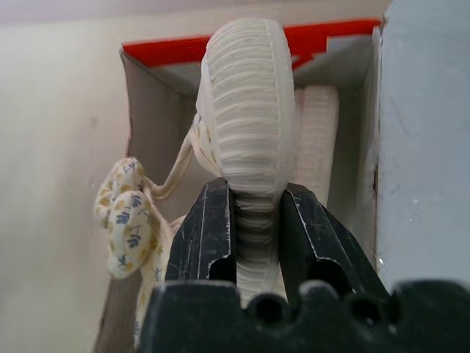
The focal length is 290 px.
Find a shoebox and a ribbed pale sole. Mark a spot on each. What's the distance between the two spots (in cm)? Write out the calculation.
Shoebox: at (340, 48), depth ≈ 16.0 cm
Ribbed pale sole: at (247, 54), depth ≈ 8.3 cm
Offset in the image plane ≈ 6.7 cm
Depth offset = 16.0 - 8.3 = 7.7 cm
Distance = √(offset in the image plane² + depth offset²) = √(6.7² + 7.7²) = 10.2 cm
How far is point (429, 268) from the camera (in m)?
0.13
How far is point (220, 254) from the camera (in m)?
0.06
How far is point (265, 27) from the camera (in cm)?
8.5
